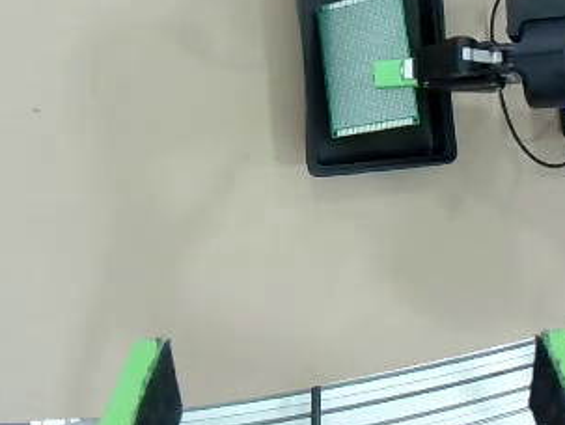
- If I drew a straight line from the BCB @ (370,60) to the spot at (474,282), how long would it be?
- ~0.241 m
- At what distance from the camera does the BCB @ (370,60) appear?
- ~0.560 m
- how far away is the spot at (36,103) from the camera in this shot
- ~0.552 m
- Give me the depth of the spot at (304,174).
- ~0.597 m
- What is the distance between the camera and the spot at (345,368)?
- ~0.618 m
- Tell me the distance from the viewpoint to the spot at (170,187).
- ~0.578 m
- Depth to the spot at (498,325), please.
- ~0.642 m
